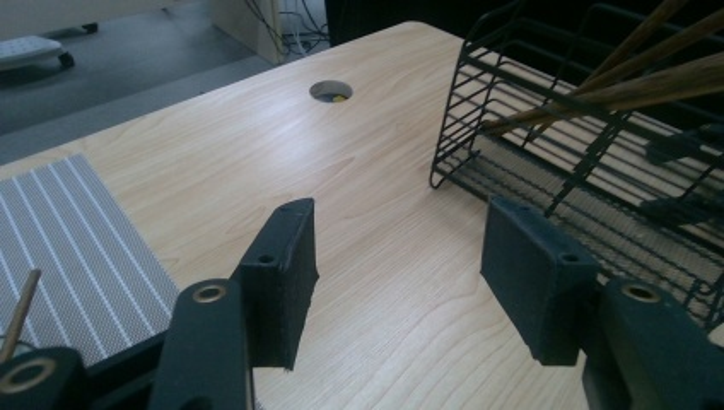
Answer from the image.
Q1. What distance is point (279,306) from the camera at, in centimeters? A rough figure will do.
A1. About 7 cm.

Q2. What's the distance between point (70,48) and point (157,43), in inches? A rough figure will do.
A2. I get 14 in.

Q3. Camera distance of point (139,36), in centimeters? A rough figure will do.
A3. 181 cm or so.

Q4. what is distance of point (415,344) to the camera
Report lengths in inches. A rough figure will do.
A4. The camera is 9 in from point (415,344).

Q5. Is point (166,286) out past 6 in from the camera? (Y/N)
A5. Y

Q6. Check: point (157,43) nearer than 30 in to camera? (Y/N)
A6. N

